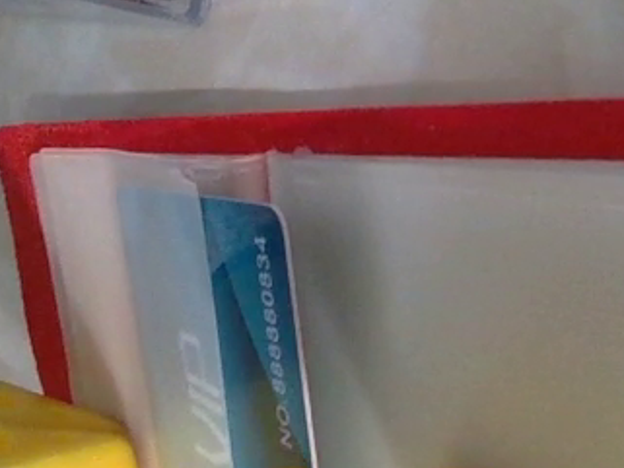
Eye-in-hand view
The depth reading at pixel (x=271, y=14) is 4.3 in.
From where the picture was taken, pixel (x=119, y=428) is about 5.7 in away.
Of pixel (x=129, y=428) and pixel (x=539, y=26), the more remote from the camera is pixel (x=129, y=428).
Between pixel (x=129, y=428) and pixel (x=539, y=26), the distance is 4.1 in.
